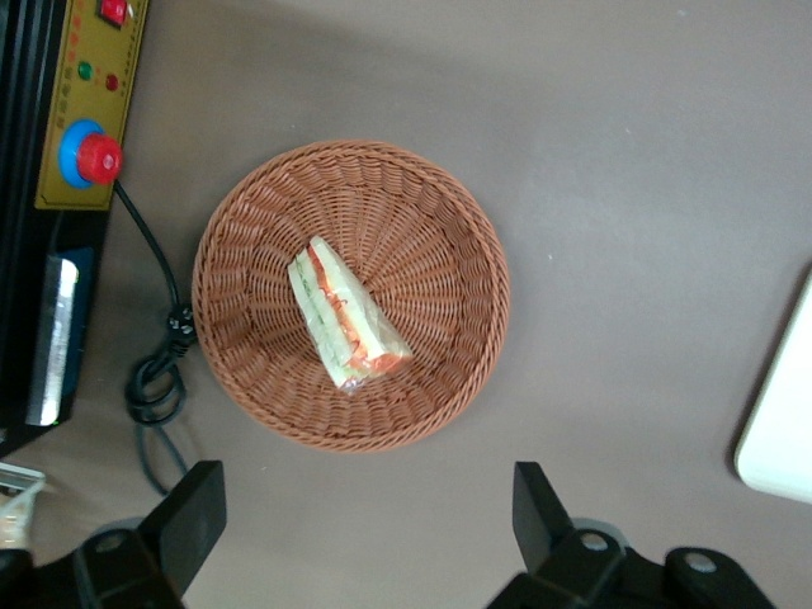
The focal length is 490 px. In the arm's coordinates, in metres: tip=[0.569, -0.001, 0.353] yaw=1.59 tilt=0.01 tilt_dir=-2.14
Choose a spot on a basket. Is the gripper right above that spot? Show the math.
Basket: at (407, 227)
Where the gripper would land: (399, 311)
Error right in the image ≈ 0.010 m
Error up in the image ≈ 0.082 m
Image right, in the arm's axes = (cos(yaw), sin(yaw)) = (cos(1.59), sin(1.59)) = (-0.019, 1.000)
Image up, in the arm's axes = (-sin(yaw), cos(yaw)) = (-1.000, -0.019)
Move = error right * image right + error up * image up = 0.010 * (-0.019, 1.000) + 0.082 * (-1.000, -0.019) = (-0.082, 0.008) m
New position = tip + move = (0.569, -0.001) + (-0.082, 0.008) = (0.487, 0.007) m
Length of the move = sqrt((-0.082)^2 + 0.008^2) = 0.082 m
Lined up (within 0.02 m)? 0.082 >= 0.02, so no
